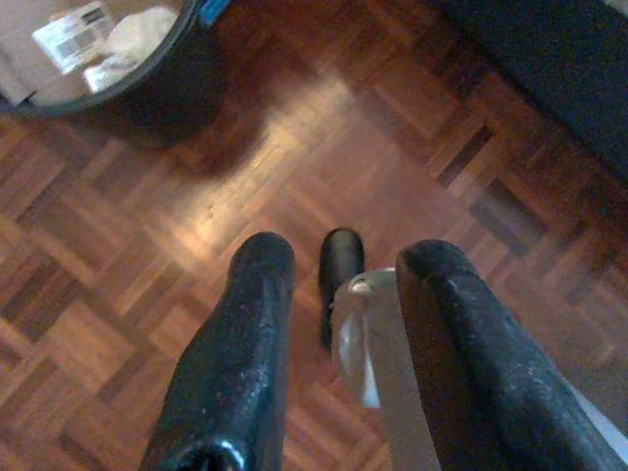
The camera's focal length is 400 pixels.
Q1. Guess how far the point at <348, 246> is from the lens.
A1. 62.0 centimetres

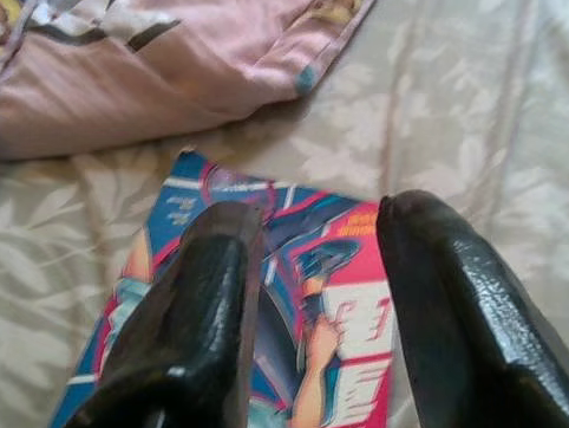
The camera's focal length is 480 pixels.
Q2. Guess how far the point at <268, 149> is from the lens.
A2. 32.6 centimetres

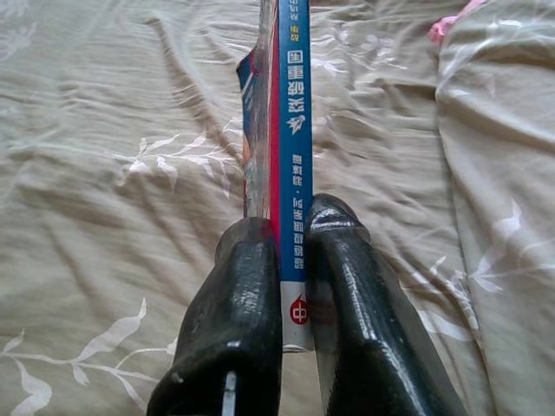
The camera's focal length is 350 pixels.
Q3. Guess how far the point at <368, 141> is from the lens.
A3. 38.9 centimetres

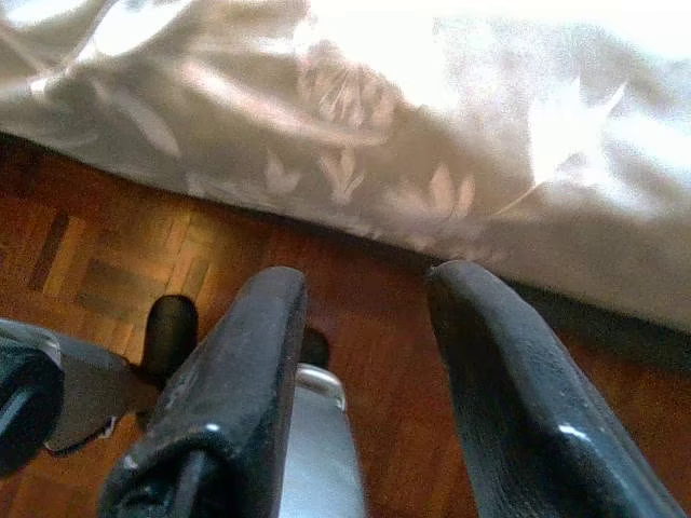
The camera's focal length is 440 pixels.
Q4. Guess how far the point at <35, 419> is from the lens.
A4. 32.2 centimetres

